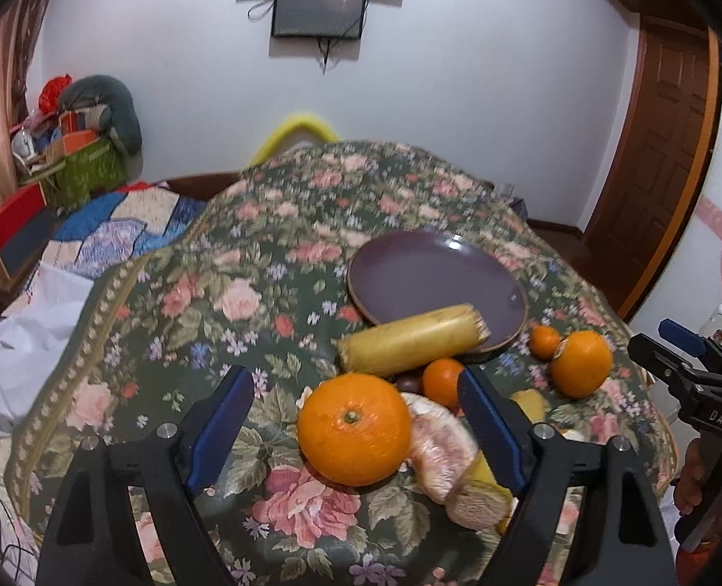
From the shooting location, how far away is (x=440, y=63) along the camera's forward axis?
1.130 metres

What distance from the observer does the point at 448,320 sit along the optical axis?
0.209 metres

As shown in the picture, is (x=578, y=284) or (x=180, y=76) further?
(x=180, y=76)

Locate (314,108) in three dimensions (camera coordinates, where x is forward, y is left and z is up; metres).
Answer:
(1.230, 0.219, 0.879)

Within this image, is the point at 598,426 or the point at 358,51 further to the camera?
the point at 358,51

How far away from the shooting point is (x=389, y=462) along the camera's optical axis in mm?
140

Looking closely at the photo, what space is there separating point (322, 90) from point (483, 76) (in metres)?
0.843

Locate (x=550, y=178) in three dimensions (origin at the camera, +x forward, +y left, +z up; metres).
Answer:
(1.648, -1.298, 0.776)

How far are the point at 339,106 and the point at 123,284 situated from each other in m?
1.323

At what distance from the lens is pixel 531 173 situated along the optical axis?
5.299 ft

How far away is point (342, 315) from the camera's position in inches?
10.63

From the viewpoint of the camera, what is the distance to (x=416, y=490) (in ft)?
0.511

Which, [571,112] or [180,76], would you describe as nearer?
[180,76]

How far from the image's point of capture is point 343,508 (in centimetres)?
13.9

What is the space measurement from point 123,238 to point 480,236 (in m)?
0.840

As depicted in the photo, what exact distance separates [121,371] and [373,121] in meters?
1.475

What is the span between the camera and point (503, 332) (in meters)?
0.264
